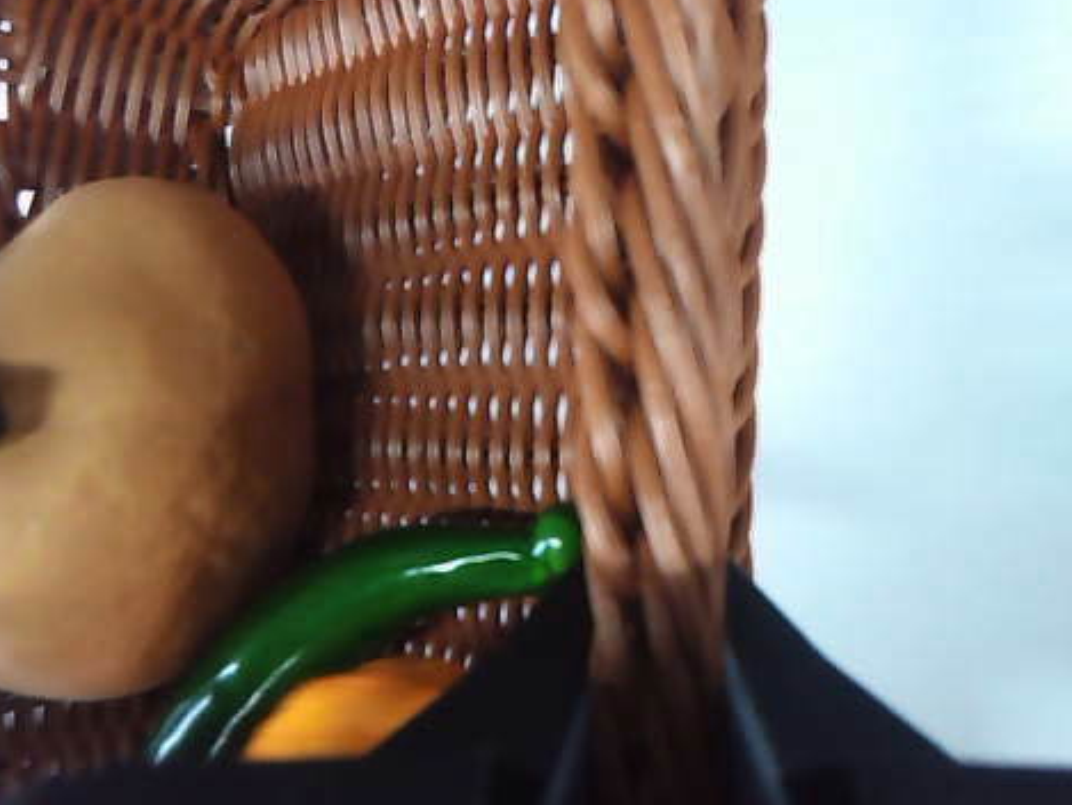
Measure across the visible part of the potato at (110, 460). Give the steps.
Real size ≈ 9.5 cm
Edge pixels: (102, 697), (120, 179)
Size in pixels = √((120 - 102)² + (697 - 179)²) = 518 px
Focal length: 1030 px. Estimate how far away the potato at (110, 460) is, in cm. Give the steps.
Distance = focal length · real size / size in pixels = 1030 · 9.5 / 518 = 18.9 cm
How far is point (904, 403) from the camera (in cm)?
26.5
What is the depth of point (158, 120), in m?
0.241
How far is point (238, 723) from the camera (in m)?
0.181
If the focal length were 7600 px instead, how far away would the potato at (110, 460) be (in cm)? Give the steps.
Distance = focal length · real size / size in pixels = 7600 · 9.5 / 518 = 139.4 cm
